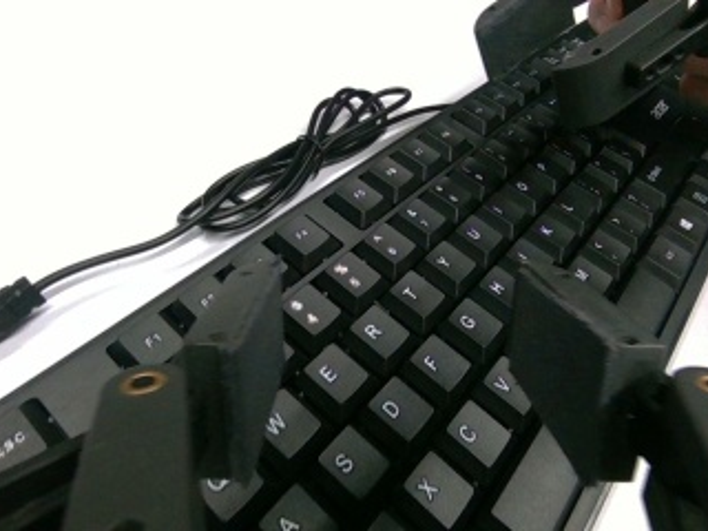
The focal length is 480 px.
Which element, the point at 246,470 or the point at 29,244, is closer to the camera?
the point at 246,470

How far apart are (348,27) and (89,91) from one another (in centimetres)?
16.1

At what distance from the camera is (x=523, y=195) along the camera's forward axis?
189mm

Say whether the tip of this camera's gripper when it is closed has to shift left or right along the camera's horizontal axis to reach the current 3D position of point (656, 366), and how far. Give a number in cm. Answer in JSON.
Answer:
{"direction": "right", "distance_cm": 3.3}

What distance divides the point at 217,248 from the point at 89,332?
0.167 feet

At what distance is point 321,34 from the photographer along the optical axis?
298 millimetres

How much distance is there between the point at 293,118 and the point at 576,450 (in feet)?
0.661

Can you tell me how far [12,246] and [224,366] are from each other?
0.145 metres

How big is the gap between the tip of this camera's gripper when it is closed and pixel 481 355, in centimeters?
4.5

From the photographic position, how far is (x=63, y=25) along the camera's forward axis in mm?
269

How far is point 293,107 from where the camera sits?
0.244 m

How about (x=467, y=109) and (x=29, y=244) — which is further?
(x=467, y=109)

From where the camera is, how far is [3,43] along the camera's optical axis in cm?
25.0

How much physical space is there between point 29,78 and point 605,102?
10.08 inches

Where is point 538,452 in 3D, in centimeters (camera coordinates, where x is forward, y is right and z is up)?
(12.7, 4.9, -5.0)

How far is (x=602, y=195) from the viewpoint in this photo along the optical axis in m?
0.197

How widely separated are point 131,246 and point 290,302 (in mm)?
63

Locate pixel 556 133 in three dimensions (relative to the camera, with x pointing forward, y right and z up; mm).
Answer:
(224, 95, 62)

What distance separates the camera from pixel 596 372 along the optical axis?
7.1 centimetres

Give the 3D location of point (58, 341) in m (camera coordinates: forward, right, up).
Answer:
(0.148, -0.091, -0.024)

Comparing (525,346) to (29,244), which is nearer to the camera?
(525,346)

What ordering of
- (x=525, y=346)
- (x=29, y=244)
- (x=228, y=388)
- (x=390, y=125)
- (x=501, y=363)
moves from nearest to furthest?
(x=228, y=388) → (x=525, y=346) → (x=501, y=363) → (x=29, y=244) → (x=390, y=125)

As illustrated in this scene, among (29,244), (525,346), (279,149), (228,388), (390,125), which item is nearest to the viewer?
(228,388)

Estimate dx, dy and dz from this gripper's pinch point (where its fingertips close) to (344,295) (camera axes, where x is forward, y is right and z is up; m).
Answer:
(0.035, -0.013, -0.002)

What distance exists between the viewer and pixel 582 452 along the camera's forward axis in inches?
3.00

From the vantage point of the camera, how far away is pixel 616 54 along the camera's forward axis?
152 mm

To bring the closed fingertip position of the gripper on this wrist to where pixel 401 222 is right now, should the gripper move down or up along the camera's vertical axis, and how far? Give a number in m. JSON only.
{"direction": "up", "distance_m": 0.023}
